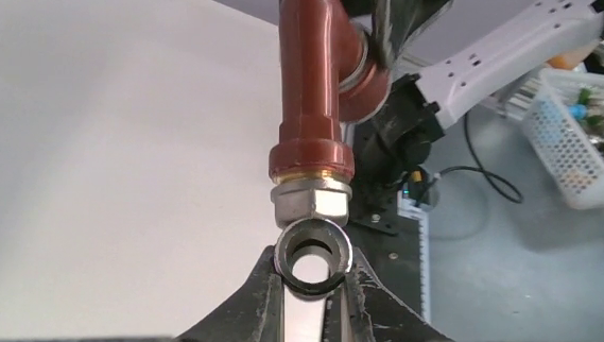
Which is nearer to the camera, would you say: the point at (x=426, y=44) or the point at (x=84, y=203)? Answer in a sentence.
The point at (x=84, y=203) is in front.

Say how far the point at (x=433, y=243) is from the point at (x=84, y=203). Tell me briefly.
Close to 428 mm.

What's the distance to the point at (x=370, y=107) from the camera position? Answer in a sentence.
I'd estimate 196 mm.

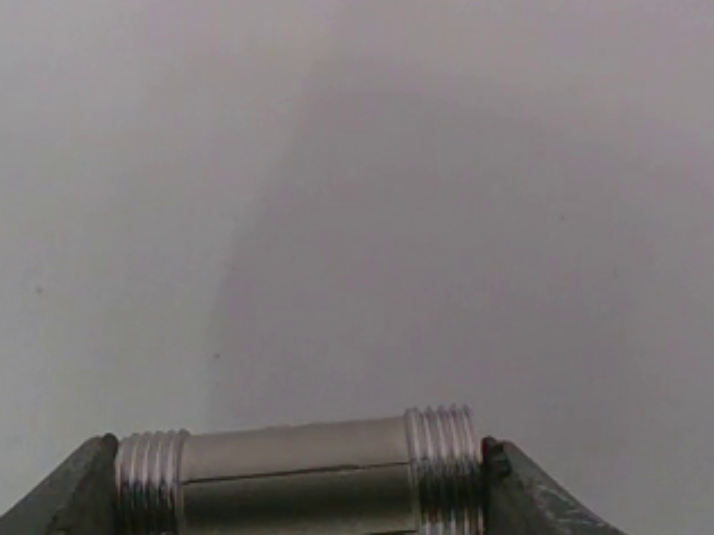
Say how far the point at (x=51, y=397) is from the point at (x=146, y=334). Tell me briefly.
Close to 22 mm.

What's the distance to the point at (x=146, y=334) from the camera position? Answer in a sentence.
I'd estimate 187 mm.

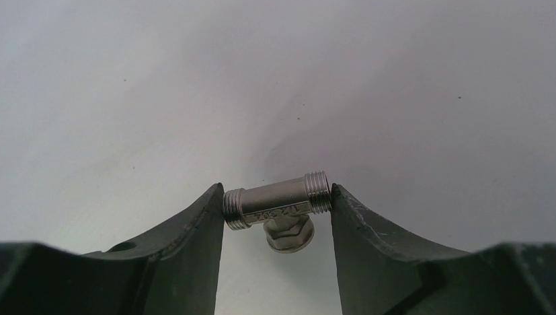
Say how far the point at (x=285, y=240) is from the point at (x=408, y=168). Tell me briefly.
Close to 79 mm.

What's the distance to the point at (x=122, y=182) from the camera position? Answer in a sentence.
I'd estimate 194 mm.

